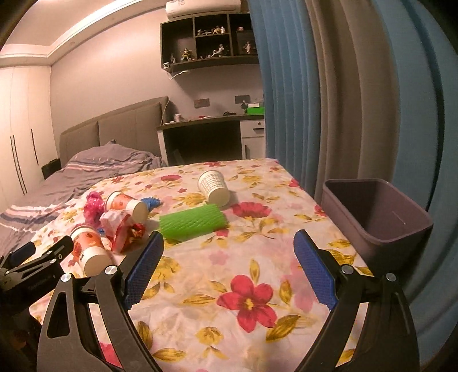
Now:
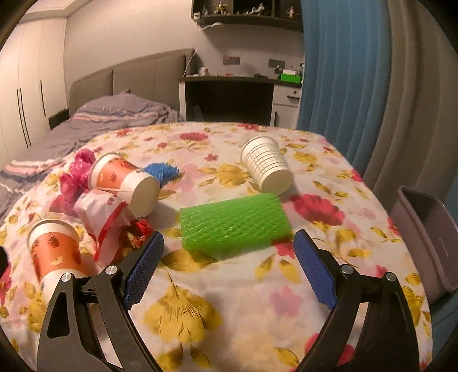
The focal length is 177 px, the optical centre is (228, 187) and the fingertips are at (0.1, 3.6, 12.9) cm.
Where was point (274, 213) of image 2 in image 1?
[213, 213]
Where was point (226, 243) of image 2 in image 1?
[184, 230]
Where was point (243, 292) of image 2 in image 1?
[194, 254]
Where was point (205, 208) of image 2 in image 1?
[173, 215]
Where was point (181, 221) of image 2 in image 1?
[160, 222]
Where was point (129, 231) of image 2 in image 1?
[132, 228]
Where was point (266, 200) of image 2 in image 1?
[209, 207]
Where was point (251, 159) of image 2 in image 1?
[202, 186]
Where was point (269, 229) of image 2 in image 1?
[210, 221]
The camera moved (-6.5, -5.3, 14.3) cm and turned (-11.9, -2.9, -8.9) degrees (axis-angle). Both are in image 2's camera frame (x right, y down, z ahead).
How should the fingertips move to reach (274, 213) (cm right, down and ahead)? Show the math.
Same point in image 1: (213, 213)
Lens distortion: small
Corrected for the turn = (213, 213) rotated by (11.9, 2.9, 8.9) degrees = (221, 174)
Shift in x = 221 - 274 = -53 px
Pixels from centre = 221 - 228 = -7 px
Depth = (focal length * move right - pixels from centre * move ahead) / shift = (177 * (-6.5) - (-7) * 14.3) / (-53) = (-1150.5 - (-100.1)) / (-53) = -1050.4 / (-53) = 19.8 cm
Right of the camera ≈ 5.3 cm
Down from the camera ≈ 3.0 cm
From the fingertips = (right, down, depth) - fingertips = (5.3, 3.0, 19.8) - (0.1, 3.6, 12.9) = (5.2, -0.6, 6.9) cm
If I closed now, would that point be between the fingertips? no
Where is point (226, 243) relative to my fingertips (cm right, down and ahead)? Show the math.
Same point in image 1: (184, 230)
Lens distortion: small
Corrected for the turn = (184, 230) rotated by (11.9, 2.9, 8.9) degrees = (191, 186)
Shift in y = 186 - 243 = -57 px
Pixels from centre = 186 - 187 = -1 px
Depth = (focal length * move down - pixels from centre * move ahead) / shift = (177 * (-5.3) - (-1) * 14.3) / (-57) = (-938.1 - (-14.3)) / (-57) = -923.8 / (-57) = 16.2 cm
Right of the camera ≈ -0.2 cm
Down from the camera ≈ 5.4 cm
From the fingertips = (right, down, depth) - fingertips = (-0.2, 5.4, 16.2) - (0.1, 3.6, 12.9) = (-0.3, 1.8, 3.3) cm
If I closed now, would that point be between the fingertips? no
